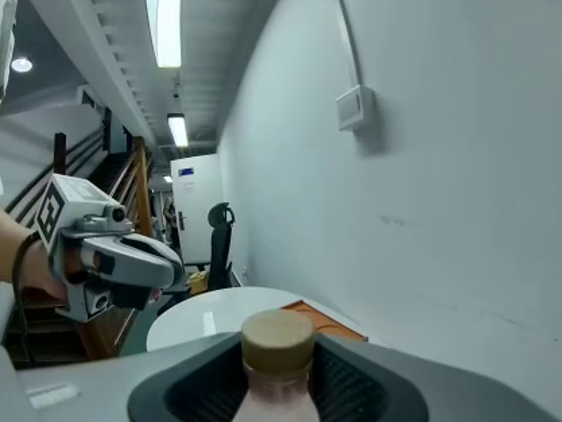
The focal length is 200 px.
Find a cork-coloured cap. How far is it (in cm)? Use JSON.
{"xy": [275, 337], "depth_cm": 7.0}
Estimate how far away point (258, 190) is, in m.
1.377
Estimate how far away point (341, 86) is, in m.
0.497
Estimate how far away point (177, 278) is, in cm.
20.1
